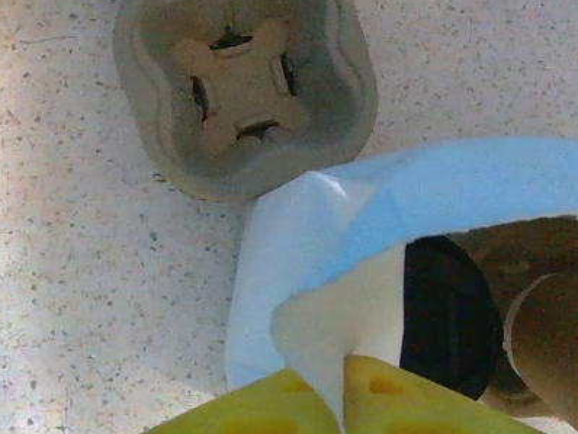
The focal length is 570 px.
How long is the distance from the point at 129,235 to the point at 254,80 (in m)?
0.107

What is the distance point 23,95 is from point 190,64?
0.097 m

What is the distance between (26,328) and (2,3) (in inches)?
6.64

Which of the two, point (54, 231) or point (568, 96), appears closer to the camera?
point (54, 231)

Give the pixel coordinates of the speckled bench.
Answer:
(45, 312)

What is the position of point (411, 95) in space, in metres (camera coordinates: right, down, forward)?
(0.074, -0.074, 0.332)

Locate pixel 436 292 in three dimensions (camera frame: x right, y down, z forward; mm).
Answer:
(59, 30, 225)

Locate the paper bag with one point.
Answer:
(481, 174)

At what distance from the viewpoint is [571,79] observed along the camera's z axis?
1.143 ft

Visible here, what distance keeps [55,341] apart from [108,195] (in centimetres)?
8.0

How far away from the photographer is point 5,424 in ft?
0.993

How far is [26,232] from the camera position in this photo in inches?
11.91

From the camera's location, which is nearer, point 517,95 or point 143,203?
point 143,203

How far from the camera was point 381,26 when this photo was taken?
0.329 m

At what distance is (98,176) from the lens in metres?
0.307

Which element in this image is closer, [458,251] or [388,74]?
[458,251]

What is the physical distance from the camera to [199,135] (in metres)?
0.268

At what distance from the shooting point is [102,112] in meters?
0.306

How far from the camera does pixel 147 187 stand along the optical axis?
1.020 ft
